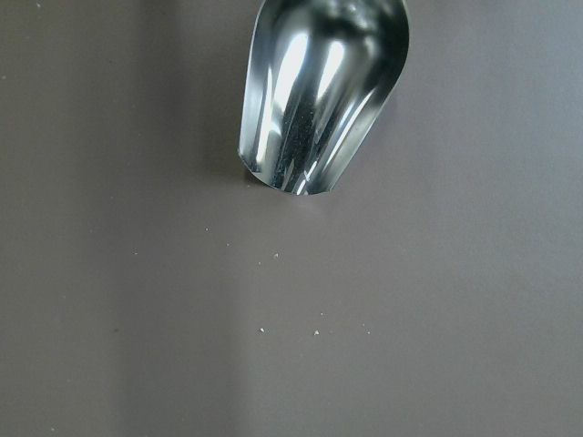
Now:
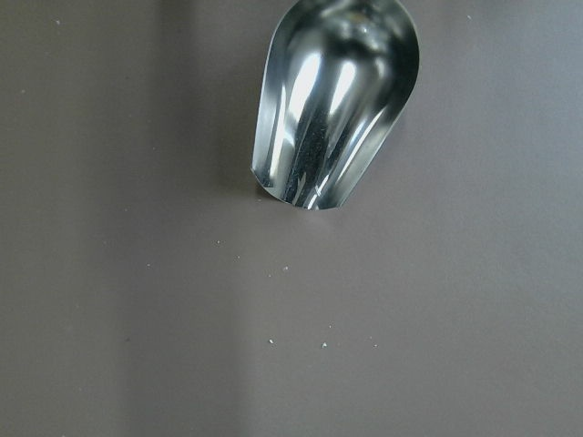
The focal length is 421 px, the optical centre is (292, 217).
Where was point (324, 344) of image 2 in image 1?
[316, 332]
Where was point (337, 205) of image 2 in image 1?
[327, 189]
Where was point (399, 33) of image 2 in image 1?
[388, 10]
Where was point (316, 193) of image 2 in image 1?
[305, 178]
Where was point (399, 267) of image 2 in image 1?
[391, 252]
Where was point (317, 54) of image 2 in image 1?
[304, 33]
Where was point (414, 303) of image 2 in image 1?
[408, 289]
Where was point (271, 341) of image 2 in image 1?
[262, 330]
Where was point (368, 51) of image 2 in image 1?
[357, 30]
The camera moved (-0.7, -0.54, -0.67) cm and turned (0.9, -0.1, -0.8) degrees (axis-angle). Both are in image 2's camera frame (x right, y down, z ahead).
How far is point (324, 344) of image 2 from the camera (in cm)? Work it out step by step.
In image 1: (316, 332)
Lens distortion: small
Without the rotation = (316, 332) rotated by (-0.9, 0.1, 0.8) degrees = (315, 339)
Shift in x = 315 − 324 = -9 px, too small to triangulate
Depth ≈ 31.4 cm
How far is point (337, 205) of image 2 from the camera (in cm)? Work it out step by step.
In image 1: (327, 189)
Lens distortion: small
Without the rotation = (327, 189) rotated by (-0.9, 0.1, 0.8) degrees = (328, 196)
Shift in x = 328 − 337 = -9 px, too small to triangulate
Depth ≈ 29.9 cm
